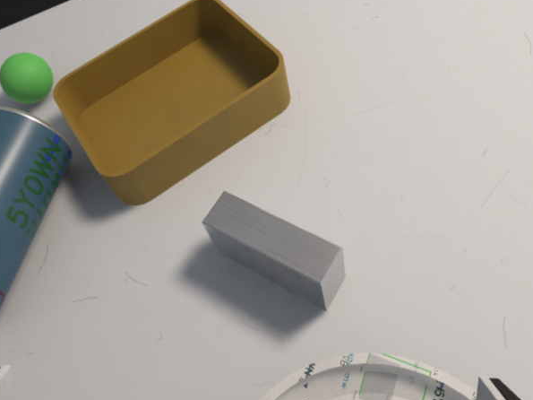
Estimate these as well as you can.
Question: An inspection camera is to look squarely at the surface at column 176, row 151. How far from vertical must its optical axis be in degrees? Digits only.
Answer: 90

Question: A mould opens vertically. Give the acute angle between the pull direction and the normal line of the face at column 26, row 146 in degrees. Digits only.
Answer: 51

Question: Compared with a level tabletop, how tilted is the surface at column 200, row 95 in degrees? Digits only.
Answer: 0

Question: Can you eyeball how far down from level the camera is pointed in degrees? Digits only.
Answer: 59

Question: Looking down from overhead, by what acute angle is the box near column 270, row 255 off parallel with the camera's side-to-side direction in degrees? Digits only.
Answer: 32

